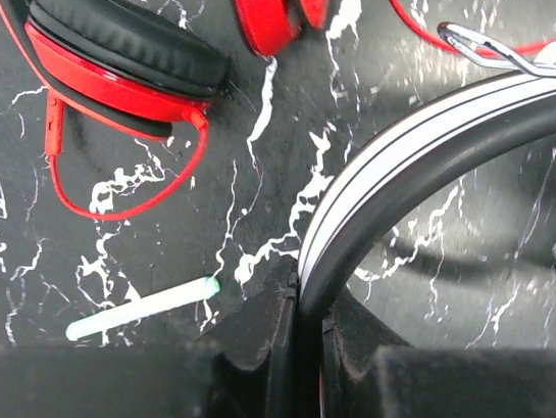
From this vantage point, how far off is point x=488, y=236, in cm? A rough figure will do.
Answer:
24 cm
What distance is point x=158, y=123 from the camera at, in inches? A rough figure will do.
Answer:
9 in
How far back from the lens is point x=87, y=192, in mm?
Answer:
304 mm
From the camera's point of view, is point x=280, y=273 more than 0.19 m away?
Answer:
no
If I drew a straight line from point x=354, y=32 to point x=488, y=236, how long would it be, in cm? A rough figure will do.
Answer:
14 cm
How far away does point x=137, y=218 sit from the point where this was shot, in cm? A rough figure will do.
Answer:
30 cm
